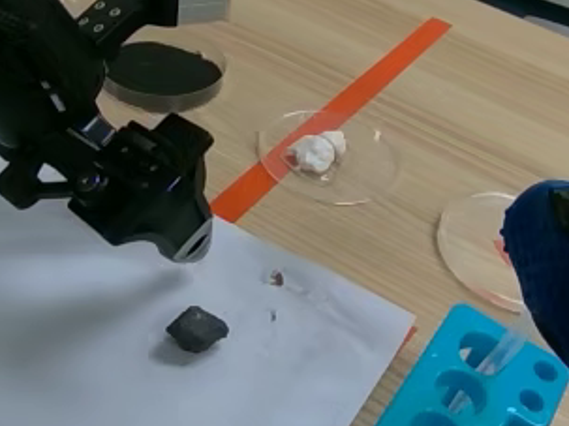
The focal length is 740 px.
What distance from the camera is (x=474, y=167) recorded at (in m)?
0.485

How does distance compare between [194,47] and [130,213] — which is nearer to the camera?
[130,213]

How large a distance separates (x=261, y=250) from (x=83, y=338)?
0.348 ft

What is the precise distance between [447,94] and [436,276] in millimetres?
188

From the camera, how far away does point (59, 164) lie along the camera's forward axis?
0.992 ft

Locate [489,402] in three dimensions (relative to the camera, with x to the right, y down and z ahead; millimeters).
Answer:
(73, 68, 266)

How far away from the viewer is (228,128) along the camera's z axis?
47.5 centimetres

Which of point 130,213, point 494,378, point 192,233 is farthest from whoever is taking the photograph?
point 192,233

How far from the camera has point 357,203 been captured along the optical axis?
0.441 m

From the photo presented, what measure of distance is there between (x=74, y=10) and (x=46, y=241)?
24.2cm

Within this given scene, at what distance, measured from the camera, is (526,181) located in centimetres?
48.4

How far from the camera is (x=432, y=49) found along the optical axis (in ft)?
1.945

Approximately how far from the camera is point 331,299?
38.0 cm

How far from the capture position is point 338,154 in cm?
46.7

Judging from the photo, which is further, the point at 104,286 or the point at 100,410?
the point at 104,286

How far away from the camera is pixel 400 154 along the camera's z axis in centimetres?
48.3

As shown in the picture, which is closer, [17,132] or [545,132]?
[17,132]

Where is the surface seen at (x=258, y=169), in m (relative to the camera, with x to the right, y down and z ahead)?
(-0.016, -0.027, 0.450)

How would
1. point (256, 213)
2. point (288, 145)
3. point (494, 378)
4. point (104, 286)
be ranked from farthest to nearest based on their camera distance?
point (288, 145)
point (256, 213)
point (104, 286)
point (494, 378)

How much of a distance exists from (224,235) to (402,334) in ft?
0.359

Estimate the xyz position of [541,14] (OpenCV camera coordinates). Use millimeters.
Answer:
(464, -359, 1311)

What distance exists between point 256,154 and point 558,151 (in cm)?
21.8

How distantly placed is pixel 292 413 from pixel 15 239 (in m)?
0.168
